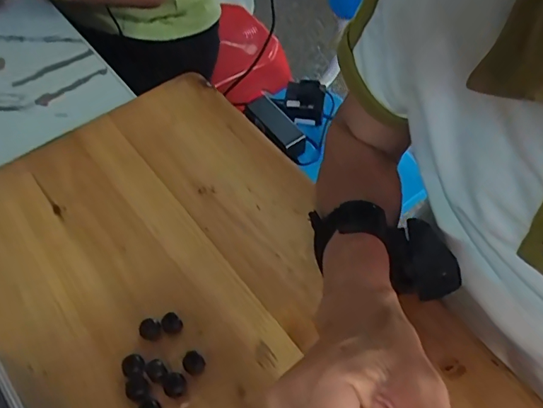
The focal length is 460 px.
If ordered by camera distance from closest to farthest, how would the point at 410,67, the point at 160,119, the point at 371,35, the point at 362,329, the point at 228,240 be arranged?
the point at 362,329
the point at 410,67
the point at 371,35
the point at 228,240
the point at 160,119

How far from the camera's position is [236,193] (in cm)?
42.0

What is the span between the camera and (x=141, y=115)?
492 millimetres

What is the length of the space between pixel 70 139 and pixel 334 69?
0.68 meters

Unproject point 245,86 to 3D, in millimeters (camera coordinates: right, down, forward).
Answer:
(-55, -249, 975)

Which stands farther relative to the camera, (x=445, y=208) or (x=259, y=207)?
(x=259, y=207)

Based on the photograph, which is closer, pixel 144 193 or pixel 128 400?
pixel 128 400

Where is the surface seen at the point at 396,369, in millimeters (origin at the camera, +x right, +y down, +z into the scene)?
(54, 70, 195)

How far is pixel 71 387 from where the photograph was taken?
330mm

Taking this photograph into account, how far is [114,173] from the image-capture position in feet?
1.44

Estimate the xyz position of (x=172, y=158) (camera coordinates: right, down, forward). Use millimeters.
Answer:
(-100, -46, 460)

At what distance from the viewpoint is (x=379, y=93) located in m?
0.33

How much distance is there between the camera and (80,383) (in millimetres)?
332

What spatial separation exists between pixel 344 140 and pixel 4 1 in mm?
551

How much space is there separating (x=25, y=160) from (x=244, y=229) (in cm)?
24.0

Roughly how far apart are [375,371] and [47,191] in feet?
1.17

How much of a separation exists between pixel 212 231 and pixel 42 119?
0.31 metres

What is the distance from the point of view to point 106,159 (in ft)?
1.47

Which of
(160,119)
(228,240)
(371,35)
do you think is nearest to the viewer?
(371,35)

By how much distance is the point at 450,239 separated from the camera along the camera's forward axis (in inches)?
14.15

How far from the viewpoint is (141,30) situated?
2.566ft

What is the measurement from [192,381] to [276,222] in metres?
0.15
